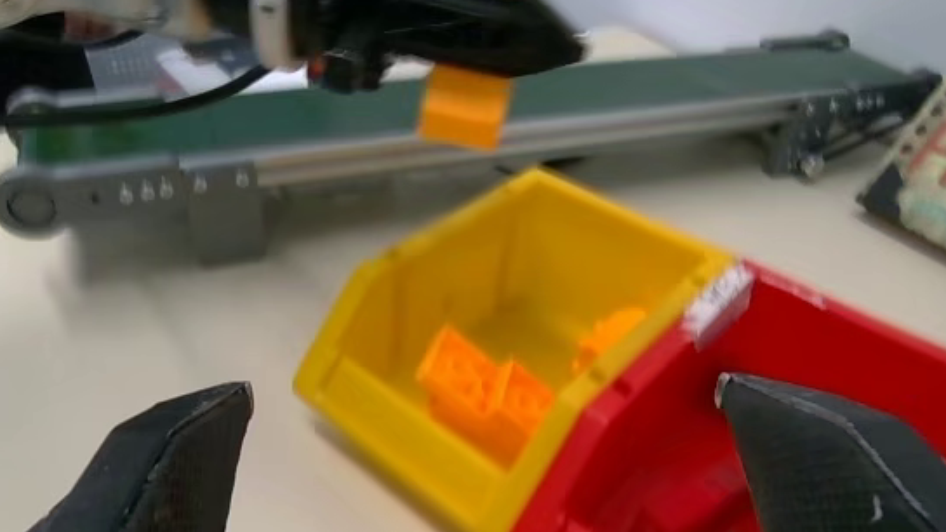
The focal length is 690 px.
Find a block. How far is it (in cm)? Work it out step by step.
Pixel: (466, 101)
Edges: (421, 100), (504, 117)
Span in the image = √((504 − 421)² + (117 − 100)²) = 85 px
Physical span ≈ 2.9 cm
Depth = focal length × physical span / span in the image = 690 × 2.9 / 85 = 23.5 cm
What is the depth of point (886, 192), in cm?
49.9
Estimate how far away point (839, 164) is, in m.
0.590
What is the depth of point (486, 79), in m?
0.237
